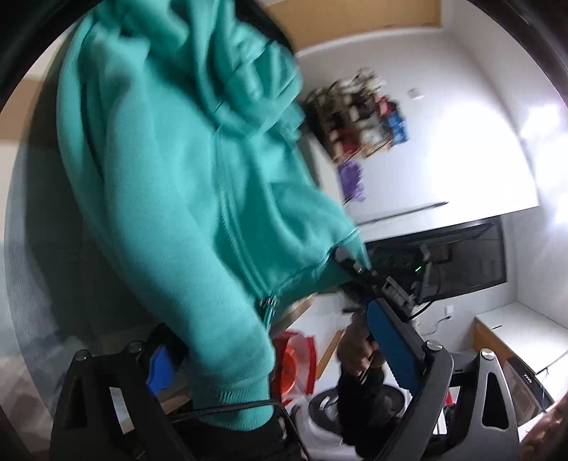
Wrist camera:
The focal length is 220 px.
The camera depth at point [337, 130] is 1.32 meters.
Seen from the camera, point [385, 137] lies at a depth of 1.22 meters.
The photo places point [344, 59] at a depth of 1.45 meters.
